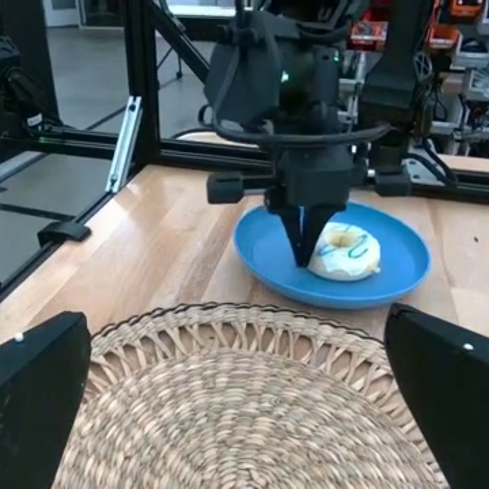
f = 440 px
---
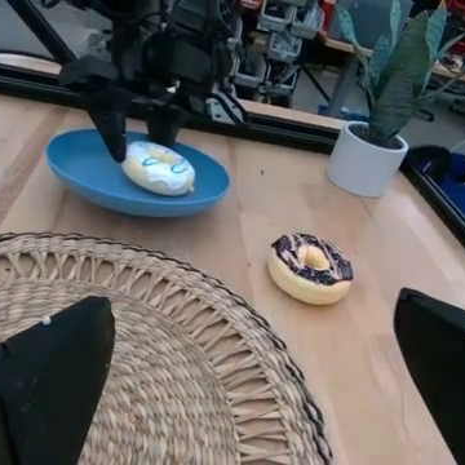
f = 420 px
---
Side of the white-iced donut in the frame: left.
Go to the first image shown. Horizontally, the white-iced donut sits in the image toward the right.
